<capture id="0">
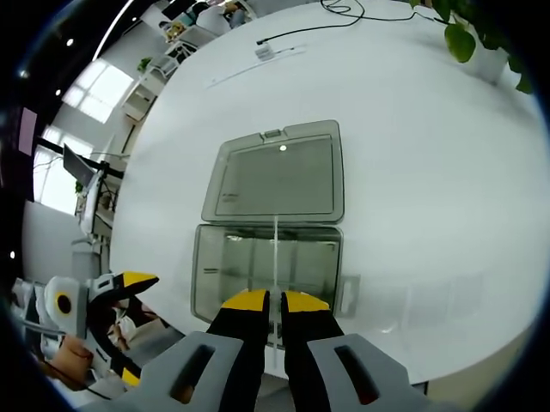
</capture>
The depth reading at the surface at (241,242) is 0.226 meters.
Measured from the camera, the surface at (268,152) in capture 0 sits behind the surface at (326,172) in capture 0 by 0.040 meters.
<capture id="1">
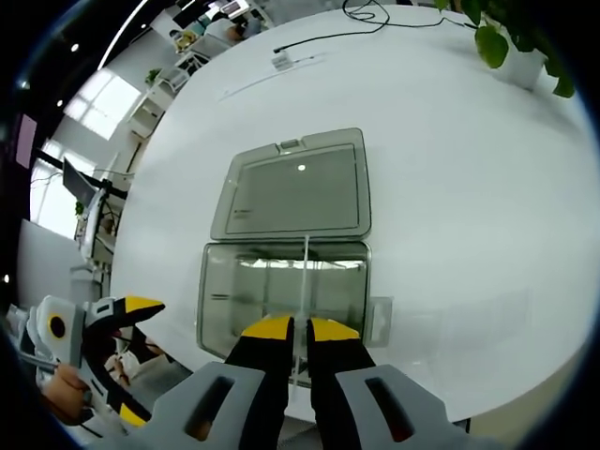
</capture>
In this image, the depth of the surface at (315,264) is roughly 0.190 meters.
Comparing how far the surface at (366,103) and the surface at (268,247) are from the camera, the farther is the surface at (366,103).
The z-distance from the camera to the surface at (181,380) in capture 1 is 0.201 meters.
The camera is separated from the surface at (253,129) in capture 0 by 0.270 meters.
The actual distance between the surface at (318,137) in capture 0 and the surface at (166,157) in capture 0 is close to 0.381 meters.
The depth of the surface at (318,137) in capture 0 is 0.191 meters.
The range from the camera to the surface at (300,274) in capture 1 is 0.193 meters.
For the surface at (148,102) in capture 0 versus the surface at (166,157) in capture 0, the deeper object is the surface at (148,102) in capture 0.
